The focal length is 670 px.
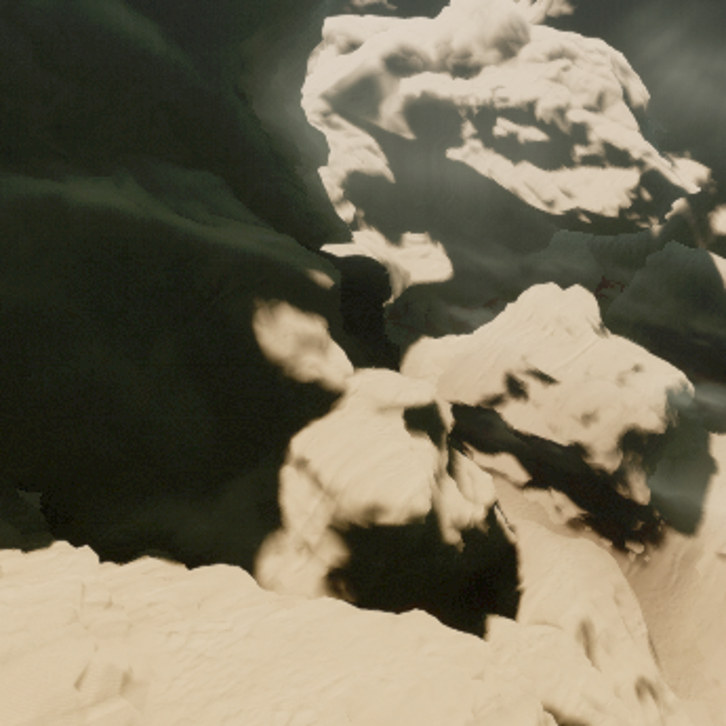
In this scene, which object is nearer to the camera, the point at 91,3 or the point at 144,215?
the point at 144,215

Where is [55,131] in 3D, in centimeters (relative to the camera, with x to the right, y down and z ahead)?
(-1314, -1028, 3249)

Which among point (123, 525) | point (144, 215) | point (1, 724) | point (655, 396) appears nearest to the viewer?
point (1, 724)

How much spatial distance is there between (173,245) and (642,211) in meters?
40.4

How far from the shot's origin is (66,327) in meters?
26.7

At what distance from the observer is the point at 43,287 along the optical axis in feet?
86.7

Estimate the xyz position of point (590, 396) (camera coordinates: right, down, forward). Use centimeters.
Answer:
(1480, 214, 4162)

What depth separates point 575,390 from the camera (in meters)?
42.1

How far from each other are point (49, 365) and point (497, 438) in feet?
88.9

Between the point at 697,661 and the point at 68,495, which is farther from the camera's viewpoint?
the point at 697,661

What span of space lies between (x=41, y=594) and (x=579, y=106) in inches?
2307

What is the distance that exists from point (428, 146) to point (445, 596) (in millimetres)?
47262

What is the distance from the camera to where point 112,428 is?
2625 centimetres

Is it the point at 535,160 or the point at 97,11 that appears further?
the point at 535,160

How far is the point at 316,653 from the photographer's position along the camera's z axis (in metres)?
18.5

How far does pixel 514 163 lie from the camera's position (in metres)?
60.3

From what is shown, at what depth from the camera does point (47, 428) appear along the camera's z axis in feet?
83.4

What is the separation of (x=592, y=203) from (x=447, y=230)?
52.3ft

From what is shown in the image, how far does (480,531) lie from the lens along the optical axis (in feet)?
92.5

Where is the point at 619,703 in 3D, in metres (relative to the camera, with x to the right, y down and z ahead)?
(9.42, 12.42, 23.43)

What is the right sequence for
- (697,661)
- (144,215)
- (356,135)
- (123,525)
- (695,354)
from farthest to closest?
(356,135)
(695,354)
(697,661)
(144,215)
(123,525)

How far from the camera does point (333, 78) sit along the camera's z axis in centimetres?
6838

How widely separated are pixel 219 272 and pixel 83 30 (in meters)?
12.6
